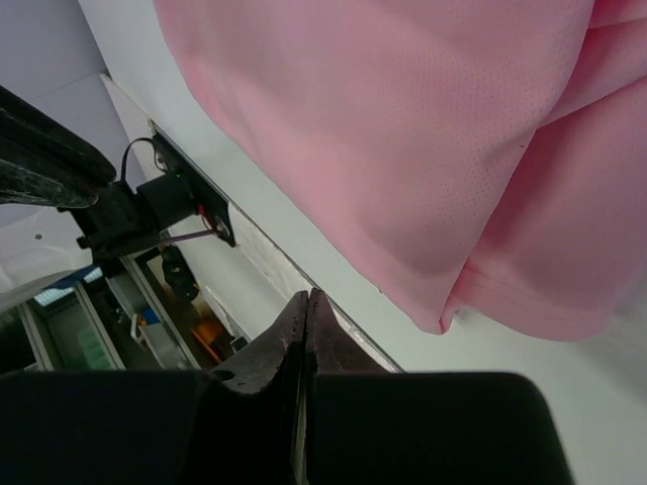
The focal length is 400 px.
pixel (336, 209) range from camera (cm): 17.9
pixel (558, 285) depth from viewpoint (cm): 12.8
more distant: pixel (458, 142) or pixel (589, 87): pixel (458, 142)
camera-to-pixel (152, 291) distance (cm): 240.7
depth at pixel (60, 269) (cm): 42.3
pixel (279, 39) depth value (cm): 15.5
